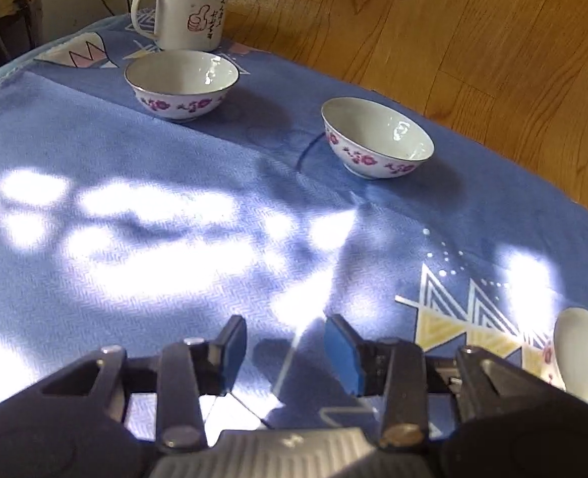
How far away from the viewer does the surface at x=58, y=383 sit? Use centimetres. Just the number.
6.8

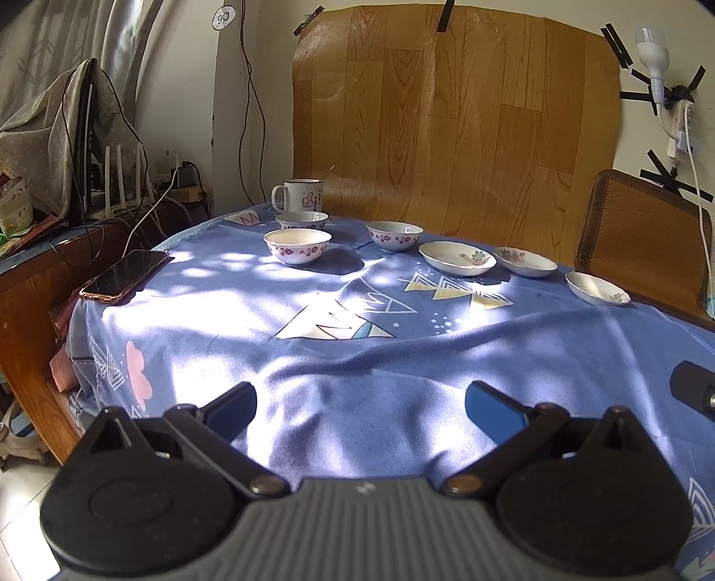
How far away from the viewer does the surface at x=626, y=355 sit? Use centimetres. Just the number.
29.2

